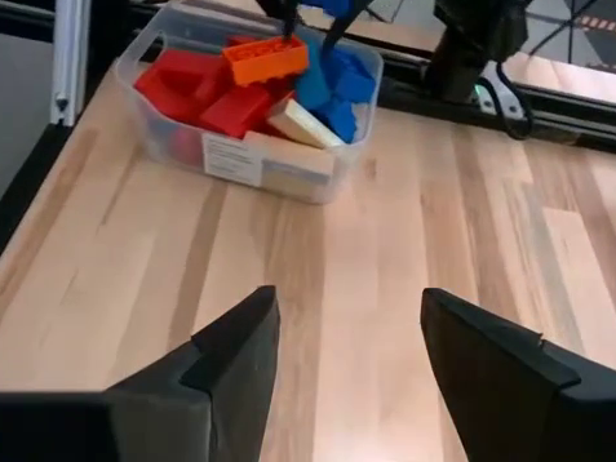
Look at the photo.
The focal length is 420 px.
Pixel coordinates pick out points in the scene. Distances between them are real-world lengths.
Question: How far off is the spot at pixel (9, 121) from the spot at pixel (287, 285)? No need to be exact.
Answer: About 0.31 meters

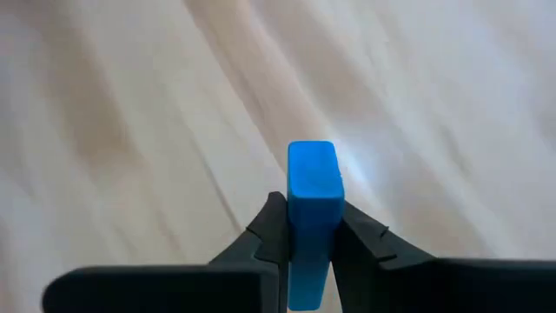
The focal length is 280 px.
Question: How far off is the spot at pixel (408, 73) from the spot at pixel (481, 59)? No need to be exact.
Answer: About 0.05 meters

